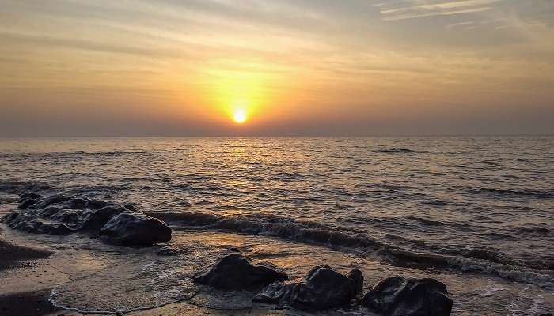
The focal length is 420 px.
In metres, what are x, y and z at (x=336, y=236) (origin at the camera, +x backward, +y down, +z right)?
(-13.38, 2.50, 1.89)

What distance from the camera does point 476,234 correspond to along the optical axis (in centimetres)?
1393

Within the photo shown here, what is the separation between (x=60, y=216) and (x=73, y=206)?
161 cm

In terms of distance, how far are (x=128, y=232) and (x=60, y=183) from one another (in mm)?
19545

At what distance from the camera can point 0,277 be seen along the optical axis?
9008mm

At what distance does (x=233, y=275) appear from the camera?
856cm

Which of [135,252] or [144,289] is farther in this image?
[135,252]

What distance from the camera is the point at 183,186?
26.6 m

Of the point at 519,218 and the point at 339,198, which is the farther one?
the point at 339,198

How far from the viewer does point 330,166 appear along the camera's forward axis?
4312 centimetres

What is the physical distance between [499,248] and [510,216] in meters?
5.40

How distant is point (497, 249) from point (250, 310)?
8284 millimetres

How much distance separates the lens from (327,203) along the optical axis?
2020cm

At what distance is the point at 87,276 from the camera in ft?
29.8

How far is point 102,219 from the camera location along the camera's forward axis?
14.5 meters

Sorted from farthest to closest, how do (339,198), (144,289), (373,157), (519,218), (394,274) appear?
(373,157)
(339,198)
(519,218)
(394,274)
(144,289)

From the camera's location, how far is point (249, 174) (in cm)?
3500

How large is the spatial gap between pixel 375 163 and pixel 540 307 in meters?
38.2

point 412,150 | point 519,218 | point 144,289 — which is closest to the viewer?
point 144,289

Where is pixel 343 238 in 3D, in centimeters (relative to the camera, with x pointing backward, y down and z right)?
(-1316, 253, 206)

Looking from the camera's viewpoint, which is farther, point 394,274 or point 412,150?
point 412,150

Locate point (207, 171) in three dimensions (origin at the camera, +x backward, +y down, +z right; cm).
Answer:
(-3753, 123, -616)

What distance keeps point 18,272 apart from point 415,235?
11215 millimetres
